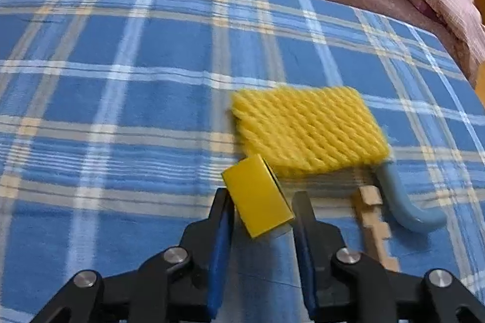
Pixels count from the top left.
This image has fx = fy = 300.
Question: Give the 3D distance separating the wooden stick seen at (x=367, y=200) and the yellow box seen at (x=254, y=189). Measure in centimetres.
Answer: Around 8.2 cm.

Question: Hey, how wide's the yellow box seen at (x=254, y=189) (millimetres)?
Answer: Best guess: 16 mm.

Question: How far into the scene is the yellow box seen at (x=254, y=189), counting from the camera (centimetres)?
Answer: That's 10.1 cm.

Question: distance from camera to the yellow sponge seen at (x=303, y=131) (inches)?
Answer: It's about 6.3 in away.

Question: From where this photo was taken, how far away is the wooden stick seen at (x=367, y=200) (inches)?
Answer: About 6.1 in from the camera.

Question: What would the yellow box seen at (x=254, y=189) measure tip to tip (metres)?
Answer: It's 0.026 m long.

